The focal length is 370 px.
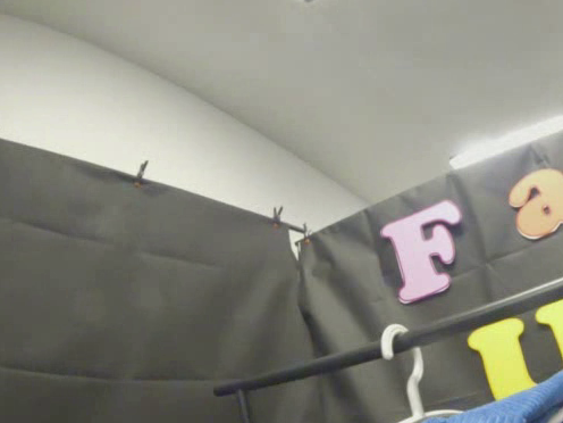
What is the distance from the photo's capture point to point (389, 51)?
79.22 inches

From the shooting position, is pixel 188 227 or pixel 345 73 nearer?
pixel 188 227

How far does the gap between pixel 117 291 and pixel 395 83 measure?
2133 mm

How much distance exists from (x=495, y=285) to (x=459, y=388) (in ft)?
1.12

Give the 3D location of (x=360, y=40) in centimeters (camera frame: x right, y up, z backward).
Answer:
(37.9, 121.2, -198.7)

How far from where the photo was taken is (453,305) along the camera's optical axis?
0.90 m

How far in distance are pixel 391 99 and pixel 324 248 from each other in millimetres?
1549

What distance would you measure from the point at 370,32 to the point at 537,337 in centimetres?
202.0

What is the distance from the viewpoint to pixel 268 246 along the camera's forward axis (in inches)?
56.37

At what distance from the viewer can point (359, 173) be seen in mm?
3103

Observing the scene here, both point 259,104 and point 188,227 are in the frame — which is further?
point 259,104

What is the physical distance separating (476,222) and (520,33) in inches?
62.21

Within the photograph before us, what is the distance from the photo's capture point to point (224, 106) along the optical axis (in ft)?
8.71

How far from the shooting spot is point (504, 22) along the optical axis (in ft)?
5.11

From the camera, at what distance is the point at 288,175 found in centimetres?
266.2

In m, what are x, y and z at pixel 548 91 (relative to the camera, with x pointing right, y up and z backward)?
(1.651, 1.038, -1.845)

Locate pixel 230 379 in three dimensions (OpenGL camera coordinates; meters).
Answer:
(-0.169, -0.511, -0.917)

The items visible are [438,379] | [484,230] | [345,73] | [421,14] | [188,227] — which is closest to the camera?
[438,379]

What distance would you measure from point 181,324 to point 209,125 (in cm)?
177.9

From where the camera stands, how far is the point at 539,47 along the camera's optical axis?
5.247 ft

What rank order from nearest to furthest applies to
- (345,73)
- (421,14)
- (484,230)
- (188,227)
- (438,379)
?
1. (438,379)
2. (484,230)
3. (188,227)
4. (421,14)
5. (345,73)

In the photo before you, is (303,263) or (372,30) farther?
(372,30)

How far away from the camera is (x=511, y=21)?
1531mm
